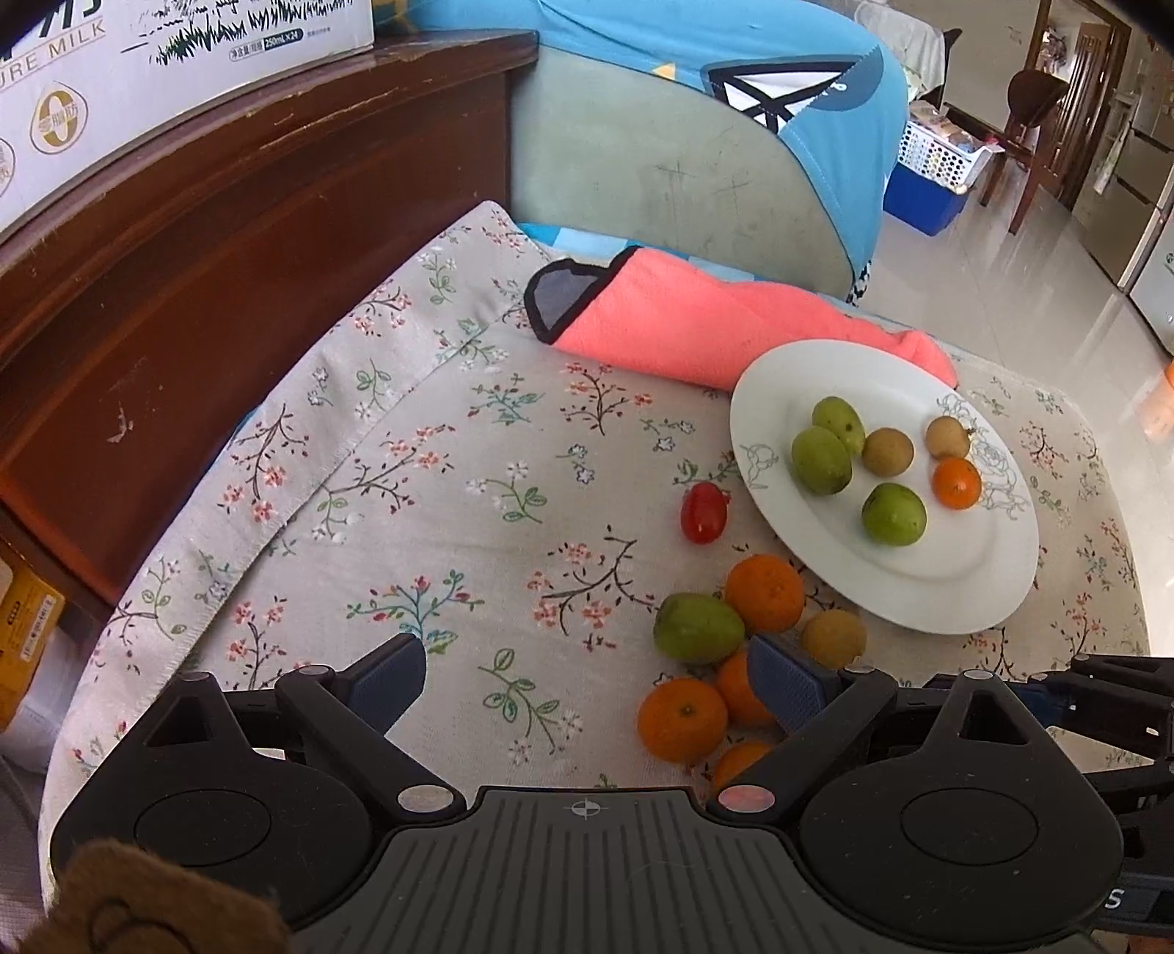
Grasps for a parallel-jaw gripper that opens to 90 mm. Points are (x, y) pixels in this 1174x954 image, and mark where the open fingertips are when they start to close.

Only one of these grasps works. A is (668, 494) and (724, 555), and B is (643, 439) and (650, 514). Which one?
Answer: A

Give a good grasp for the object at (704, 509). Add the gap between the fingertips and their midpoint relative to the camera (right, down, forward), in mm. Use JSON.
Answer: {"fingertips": [[690, 478], [700, 569]], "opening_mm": 50, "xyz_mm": [49, 6, 246]}

